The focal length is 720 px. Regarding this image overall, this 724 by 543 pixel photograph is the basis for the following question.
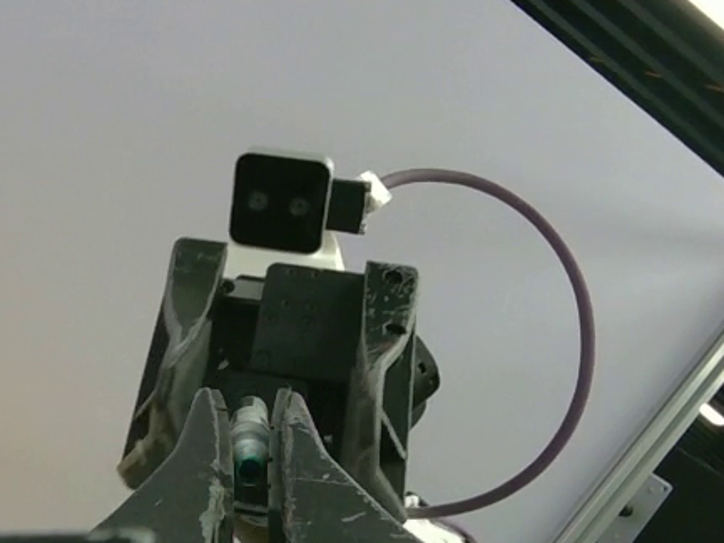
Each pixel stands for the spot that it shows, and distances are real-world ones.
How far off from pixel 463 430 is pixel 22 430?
50.0cm

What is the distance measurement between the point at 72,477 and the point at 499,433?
0.49m

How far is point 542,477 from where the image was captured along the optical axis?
2.776 feet

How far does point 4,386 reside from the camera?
0.76 meters

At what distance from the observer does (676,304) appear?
0.88 meters

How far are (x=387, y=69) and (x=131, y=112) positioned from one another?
0.30 metres

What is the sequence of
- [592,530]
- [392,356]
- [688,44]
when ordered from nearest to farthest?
[392,356] < [592,530] < [688,44]

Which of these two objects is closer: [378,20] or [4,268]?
[4,268]

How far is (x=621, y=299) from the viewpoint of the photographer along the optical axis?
34.36 inches

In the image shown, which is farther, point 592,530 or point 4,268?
point 592,530

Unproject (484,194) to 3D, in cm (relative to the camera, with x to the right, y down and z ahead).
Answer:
(13.5, -8.6, 86.1)

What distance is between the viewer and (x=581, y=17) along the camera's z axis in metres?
2.90

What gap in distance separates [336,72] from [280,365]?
2.081 ft

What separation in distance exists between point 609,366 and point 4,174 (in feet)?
2.38

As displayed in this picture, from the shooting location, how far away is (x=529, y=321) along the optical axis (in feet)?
2.81

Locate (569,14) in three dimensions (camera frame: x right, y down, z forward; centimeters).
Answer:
(76.0, -96.3, 290.6)

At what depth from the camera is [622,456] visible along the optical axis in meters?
0.85

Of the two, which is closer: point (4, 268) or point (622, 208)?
point (4, 268)

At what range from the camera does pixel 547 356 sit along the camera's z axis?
2.810 feet

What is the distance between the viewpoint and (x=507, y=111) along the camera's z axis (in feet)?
2.86

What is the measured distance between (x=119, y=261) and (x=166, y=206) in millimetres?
83

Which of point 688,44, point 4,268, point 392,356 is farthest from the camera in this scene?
point 688,44

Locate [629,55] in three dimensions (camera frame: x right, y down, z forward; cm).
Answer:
(97.1, -79.4, 288.7)
